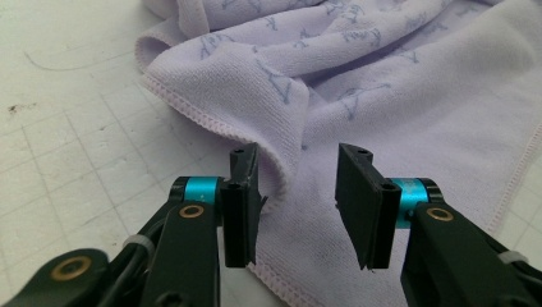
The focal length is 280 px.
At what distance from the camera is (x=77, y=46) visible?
0.18 meters

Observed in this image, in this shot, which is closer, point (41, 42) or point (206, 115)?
point (206, 115)

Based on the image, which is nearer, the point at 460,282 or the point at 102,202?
the point at 460,282

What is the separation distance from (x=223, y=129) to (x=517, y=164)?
0.508 feet

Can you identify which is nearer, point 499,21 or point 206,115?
point 206,115

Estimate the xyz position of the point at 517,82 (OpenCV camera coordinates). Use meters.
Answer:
(0.168, -0.048, 0.188)

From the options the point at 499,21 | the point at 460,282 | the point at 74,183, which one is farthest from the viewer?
the point at 499,21

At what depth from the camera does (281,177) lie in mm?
97

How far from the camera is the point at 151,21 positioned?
21.1cm

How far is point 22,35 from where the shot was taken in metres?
0.19

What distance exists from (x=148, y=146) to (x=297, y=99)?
7.9cm

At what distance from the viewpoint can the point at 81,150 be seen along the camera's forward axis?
0.14 m

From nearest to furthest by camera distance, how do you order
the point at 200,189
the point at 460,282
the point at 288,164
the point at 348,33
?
1. the point at 460,282
2. the point at 200,189
3. the point at 288,164
4. the point at 348,33

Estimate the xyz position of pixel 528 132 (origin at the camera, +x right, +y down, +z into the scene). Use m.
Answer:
(0.150, -0.012, 0.161)

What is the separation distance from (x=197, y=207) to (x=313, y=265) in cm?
6.0

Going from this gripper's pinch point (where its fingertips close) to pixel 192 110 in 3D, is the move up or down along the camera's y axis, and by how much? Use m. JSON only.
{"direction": "up", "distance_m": 0.023}

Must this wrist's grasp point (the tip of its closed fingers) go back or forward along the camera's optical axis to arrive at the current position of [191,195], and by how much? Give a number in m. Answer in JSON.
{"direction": "back", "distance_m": 0.036}

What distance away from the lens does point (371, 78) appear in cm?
16.2

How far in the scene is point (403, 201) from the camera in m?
0.07

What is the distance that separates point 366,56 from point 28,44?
223mm

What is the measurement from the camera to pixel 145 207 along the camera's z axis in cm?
11.9

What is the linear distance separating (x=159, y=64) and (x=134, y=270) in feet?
0.26

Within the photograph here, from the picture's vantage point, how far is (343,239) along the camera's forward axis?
115 millimetres

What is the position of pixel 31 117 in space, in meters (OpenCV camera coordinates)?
(-0.127, -0.019, 0.146)

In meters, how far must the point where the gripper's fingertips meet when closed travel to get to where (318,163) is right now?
0.01

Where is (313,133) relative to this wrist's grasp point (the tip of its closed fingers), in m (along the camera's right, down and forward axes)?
(0.010, -0.017, 0.015)

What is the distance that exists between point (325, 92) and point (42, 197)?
0.471 ft
